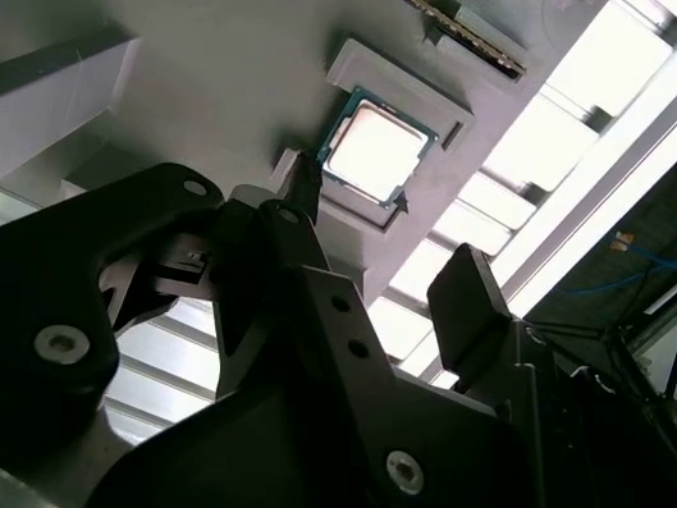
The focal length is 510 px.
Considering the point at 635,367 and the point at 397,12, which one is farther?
the point at 635,367

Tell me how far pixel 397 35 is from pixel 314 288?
0.436 ft

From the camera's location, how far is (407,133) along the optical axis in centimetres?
19.5

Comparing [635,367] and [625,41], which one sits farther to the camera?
[635,367]

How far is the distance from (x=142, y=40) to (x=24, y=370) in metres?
0.167

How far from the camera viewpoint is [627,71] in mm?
199

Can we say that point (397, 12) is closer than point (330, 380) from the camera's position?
No

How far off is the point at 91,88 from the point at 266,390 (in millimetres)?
147

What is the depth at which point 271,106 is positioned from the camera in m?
0.205

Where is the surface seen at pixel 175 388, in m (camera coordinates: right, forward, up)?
(-0.097, 0.303, -0.080)

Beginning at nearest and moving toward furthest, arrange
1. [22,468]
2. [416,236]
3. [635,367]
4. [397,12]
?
1. [22,468]
2. [397,12]
3. [416,236]
4. [635,367]

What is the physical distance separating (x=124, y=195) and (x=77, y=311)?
35 mm

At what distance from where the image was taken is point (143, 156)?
21.8cm

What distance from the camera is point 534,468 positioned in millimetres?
77

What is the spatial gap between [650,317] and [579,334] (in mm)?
166

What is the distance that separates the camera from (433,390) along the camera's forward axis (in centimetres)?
9.0

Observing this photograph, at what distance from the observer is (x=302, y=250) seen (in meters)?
0.107

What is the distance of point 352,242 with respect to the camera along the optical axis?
237 mm

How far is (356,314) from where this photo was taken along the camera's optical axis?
91 millimetres

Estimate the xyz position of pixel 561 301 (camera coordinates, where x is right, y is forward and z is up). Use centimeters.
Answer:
(58.1, 130.9, -12.4)

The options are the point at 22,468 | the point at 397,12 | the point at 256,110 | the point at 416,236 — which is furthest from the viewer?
the point at 416,236

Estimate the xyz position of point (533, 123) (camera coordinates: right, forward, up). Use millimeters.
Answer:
(82, 211, 55)
